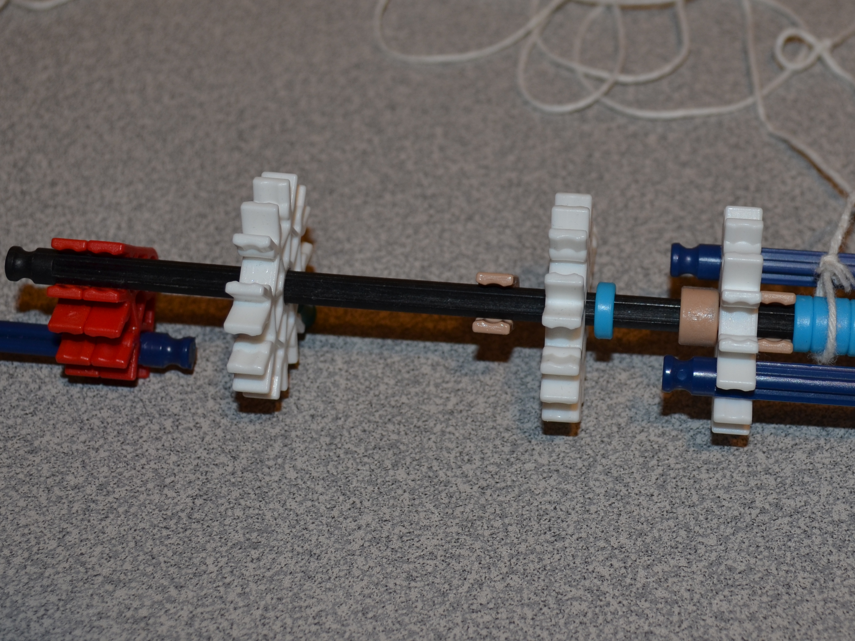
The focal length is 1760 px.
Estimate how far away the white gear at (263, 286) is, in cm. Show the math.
Edge pixels: (280, 171), (251, 397)
Real size ~ 3.8 cm
Size in pixels = sqrt((280 - 251)**2 + (397 - 171)**2) = 228 px
Distance = focal length * real size / size in pixels = 1760 * 3.8 / 228 = 29.3 cm
